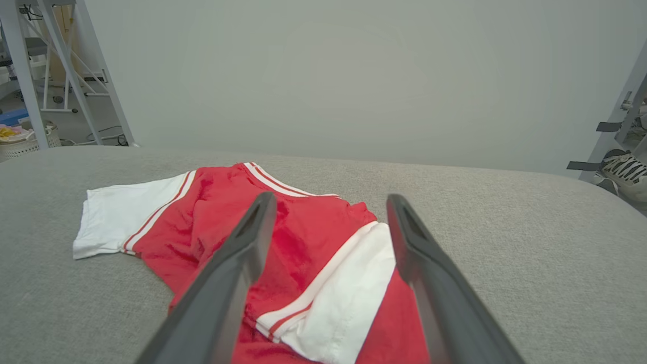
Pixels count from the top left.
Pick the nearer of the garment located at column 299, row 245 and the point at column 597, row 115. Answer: garment located at column 299, row 245
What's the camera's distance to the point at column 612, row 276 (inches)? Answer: 9.8
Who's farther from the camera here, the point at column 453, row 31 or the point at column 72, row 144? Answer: point at column 72, row 144
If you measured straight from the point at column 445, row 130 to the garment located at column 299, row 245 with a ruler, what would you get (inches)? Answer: 20.1
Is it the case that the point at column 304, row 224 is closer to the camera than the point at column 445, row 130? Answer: yes
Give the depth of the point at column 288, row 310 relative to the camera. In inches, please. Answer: 7.5
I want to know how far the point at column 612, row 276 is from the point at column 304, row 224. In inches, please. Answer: 11.4
